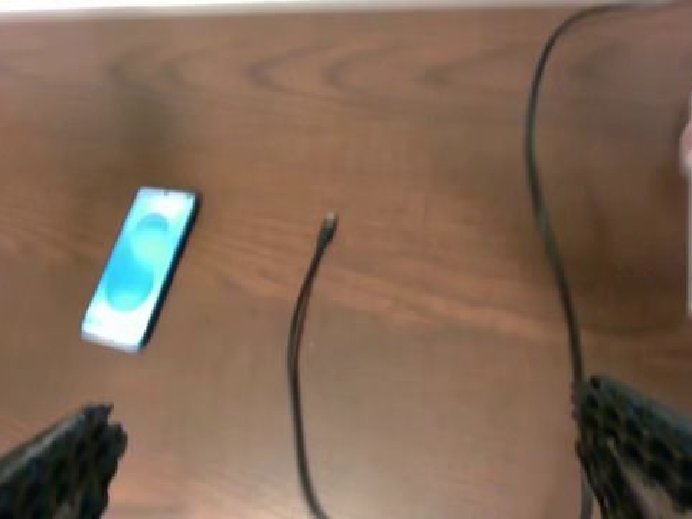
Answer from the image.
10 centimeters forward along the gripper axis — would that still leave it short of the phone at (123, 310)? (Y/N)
Y.
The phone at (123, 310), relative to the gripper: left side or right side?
left
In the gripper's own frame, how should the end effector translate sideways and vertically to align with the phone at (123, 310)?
Left 19.2 centimeters, down 15.3 centimeters.
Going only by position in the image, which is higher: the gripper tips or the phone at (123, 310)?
The phone at (123, 310).
